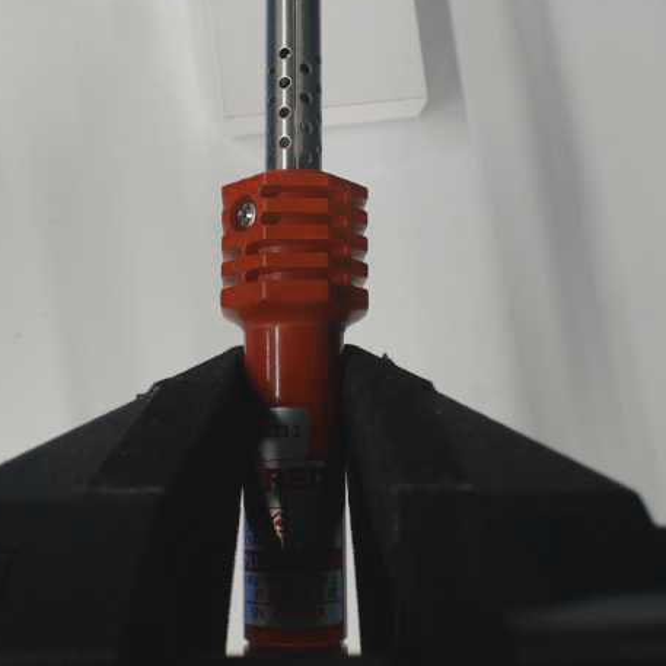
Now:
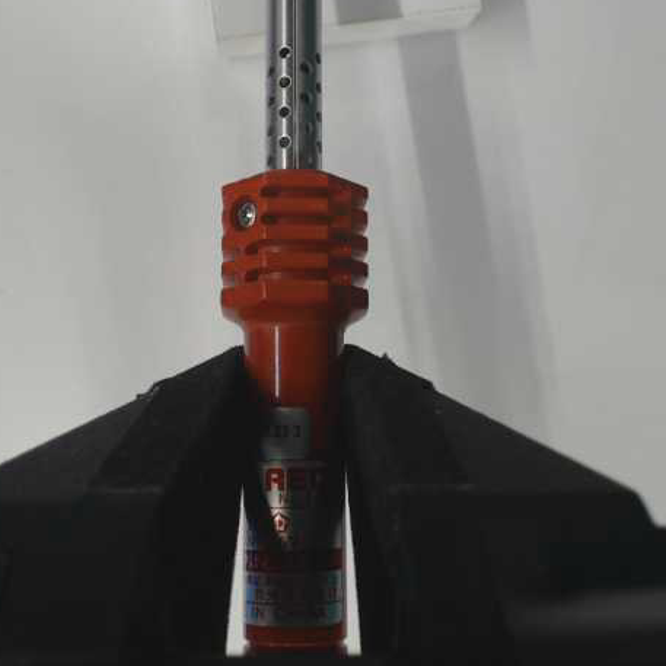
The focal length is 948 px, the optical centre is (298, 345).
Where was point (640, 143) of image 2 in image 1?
[556, 205]
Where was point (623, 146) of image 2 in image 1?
[542, 207]
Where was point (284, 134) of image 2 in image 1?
moved
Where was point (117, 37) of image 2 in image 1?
[144, 119]
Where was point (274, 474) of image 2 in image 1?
moved
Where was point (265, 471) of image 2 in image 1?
moved
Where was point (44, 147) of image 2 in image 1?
[83, 202]
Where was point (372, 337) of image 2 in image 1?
hidden
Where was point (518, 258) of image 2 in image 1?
[461, 294]
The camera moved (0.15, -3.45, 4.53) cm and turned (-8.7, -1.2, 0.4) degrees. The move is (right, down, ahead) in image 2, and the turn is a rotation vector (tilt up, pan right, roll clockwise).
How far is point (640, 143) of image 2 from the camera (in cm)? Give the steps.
Same point in image 1: (556, 205)
Lens distortion: small
With the camera's turn undone = (556, 205) rotated by (8.7, 1.2, -0.4) degrees = (585, 50)
Shift in y = 50 − 143 = -93 px
Pixels from centre = 50 − 345 = -295 px
Depth = (focal length × move down − pixels from centre × move ahead) / shift = (948 × (-3.45) − (-295) × 4.53) / (-93) = (-3270.6 − (-1336.35)) / (-93) = -1934.25 / (-93) = 20.8 cm
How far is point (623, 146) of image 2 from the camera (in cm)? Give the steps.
Same point in image 1: (542, 207)
Lens distortion: small
With the camera's turn undone = (542, 207) rotated by (8.7, 1.2, -0.4) degrees = (571, 52)
Shift in y = 52 − 146 = -94 px
Pixels from centre = 52 − 345 = -293 px
Depth = (focal length × move down − pixels from centre × move ahead) / shift = (948 × (-3.45) − (-293) × 4.53) / (-94) = (-3270.6 − (-1327.29)) / (-94) = -1943.31 / (-94) = 20.7 cm
